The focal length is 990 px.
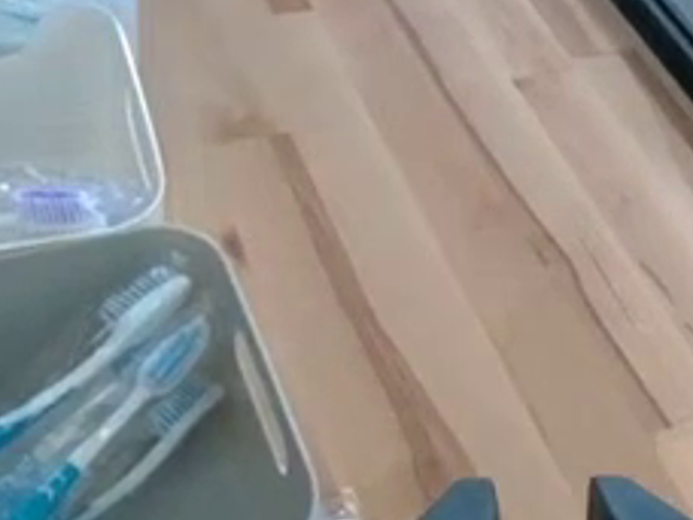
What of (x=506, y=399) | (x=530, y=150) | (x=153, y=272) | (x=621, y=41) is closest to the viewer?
(x=153, y=272)

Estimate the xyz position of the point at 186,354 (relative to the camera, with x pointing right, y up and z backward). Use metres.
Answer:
(-0.053, -0.032, -0.345)

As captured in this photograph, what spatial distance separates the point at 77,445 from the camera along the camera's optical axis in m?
0.34

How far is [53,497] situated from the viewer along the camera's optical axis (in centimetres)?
32.7

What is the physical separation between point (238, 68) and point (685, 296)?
0.26 m

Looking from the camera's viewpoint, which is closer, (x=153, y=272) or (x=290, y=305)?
(x=153, y=272)

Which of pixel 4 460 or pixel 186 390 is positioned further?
pixel 186 390

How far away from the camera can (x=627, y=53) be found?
0.58 meters

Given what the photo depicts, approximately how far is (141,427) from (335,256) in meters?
0.15

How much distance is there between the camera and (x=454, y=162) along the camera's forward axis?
51.1 centimetres

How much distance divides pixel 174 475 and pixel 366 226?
16.0 cm

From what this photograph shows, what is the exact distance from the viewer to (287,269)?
45.8 centimetres

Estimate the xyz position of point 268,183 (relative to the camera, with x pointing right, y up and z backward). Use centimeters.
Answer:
(-3.5, 3.6, -49.3)

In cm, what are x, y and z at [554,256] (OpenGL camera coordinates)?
(10.1, 0.1, -47.3)

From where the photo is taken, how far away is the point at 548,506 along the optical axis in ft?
1.25

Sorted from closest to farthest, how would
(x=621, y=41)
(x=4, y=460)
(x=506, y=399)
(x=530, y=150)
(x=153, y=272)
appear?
(x=4, y=460) → (x=153, y=272) → (x=506, y=399) → (x=530, y=150) → (x=621, y=41)

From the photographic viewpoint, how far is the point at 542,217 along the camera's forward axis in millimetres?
490

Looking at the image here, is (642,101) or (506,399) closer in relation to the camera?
(506,399)

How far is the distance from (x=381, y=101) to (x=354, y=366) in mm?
174

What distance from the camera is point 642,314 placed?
450 millimetres

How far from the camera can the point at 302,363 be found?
0.42 m

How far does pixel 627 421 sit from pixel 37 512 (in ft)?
0.77

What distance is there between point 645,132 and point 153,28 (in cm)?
27.3
